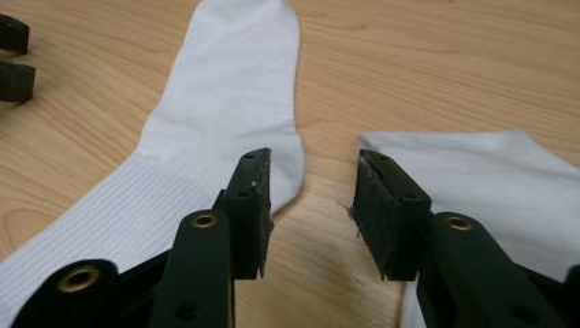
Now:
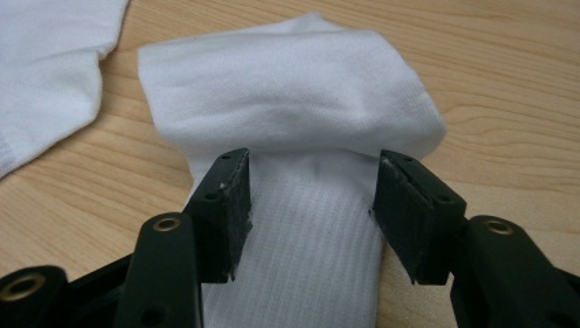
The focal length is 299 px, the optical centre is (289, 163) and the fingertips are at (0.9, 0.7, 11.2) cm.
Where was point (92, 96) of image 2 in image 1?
[295, 175]
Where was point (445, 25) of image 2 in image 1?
out of view
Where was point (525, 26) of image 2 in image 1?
out of view
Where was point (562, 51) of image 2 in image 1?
out of view
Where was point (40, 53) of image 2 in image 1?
[238, 130]
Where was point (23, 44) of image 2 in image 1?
[219, 119]
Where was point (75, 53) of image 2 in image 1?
[273, 133]
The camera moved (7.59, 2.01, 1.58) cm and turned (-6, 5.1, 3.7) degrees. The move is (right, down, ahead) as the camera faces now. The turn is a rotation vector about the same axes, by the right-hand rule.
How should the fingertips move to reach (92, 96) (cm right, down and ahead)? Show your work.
Same point in image 1: (295, 175)
Lens distortion: small
Corrected for the turn = (295, 175) rotated by (6, -5.1, -3.7) degrees = (268, 144)
Parallax in x = 268 − 92 = 176 px
Pixels from centre = 268 − 289 = -21 px
Depth = (focal length × move right − pixels from centre × move ahead) / parallax = (299 × 7.59 − (-21) × 1.58) / 176 = (2269.41 − (-33.18)) / 176 = 2302.59 / 176 = 13.1 cm
Right of the camera = (x − centre x) × depth / focal length = (92 − 289) × 13.1 / 299 = -8.6 cm
Down from the camera = (y − centre y) × depth / focal length = (96 − 163) × 13.1 / 299 = -2.9 cm
From the fingertips = (right, down, depth) − fingertips = (-8.6, -2.9, 13.1) − (0.9, 0.7, 11.2) = (-9.5, -3.6, 1.9) cm
Would closing now pinch that exact spot? no
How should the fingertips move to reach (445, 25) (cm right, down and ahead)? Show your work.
Same point in image 1: out of view, so can't triangulate
Depth by eye ≈ 15.5 cm
Right of the camera ≈ 8.2 cm
Down from the camera ≈ -7.3 cm
From the fingertips = (right, down, depth) − fingertips = (8.2, -7.3, 15.5) − (0.9, 0.7, 11.2) = (7.3, -8.0, 4.3) cm
Would closing now pinch that exact spot? no
